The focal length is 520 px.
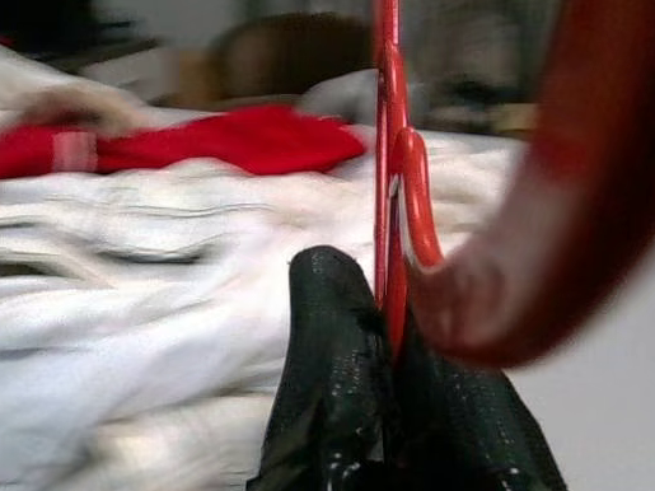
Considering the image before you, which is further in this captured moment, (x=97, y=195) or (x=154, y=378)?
(x=97, y=195)

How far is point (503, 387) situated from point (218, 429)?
171 millimetres

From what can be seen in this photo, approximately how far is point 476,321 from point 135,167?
36.8 centimetres

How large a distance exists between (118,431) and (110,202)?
0.483ft

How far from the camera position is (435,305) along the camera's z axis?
0.247ft

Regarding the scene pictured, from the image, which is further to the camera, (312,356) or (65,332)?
(65,332)

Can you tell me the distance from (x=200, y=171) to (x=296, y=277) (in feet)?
0.942

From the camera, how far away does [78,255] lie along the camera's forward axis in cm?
27.6

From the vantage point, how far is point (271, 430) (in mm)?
65

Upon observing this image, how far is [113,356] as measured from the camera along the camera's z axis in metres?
0.211

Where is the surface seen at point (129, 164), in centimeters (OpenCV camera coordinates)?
(-14.7, -6.0, 38.9)

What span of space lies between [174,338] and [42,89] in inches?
9.67

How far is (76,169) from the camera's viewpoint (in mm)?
337

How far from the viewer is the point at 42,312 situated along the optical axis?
0.725 ft

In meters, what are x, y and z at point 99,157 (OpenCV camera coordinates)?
(-0.162, -0.063, 0.373)

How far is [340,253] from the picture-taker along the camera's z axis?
3.43 inches

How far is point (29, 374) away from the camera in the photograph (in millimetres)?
208

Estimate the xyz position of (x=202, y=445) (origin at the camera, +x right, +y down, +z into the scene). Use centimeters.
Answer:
(-5.0, 8.1, 21.0)

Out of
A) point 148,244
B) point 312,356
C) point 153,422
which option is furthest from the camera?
point 148,244

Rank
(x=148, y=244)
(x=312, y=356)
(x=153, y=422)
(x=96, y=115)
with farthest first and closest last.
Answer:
(x=96, y=115) → (x=148, y=244) → (x=153, y=422) → (x=312, y=356)

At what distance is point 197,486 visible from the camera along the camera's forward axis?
20.7 centimetres

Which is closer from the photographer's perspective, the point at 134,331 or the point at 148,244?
the point at 134,331

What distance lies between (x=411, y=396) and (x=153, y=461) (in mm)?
161
